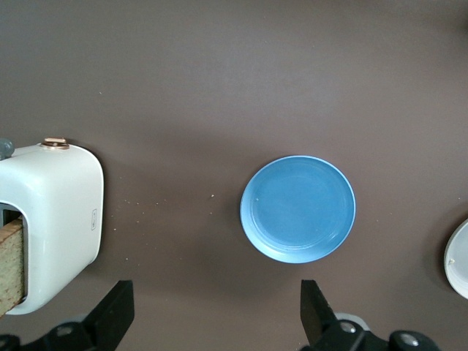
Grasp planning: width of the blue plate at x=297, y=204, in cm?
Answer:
19.6
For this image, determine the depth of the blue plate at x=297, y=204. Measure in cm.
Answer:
50.7
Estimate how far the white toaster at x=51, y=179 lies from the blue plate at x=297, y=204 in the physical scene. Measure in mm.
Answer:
383
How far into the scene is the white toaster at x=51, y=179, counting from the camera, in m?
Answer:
0.373
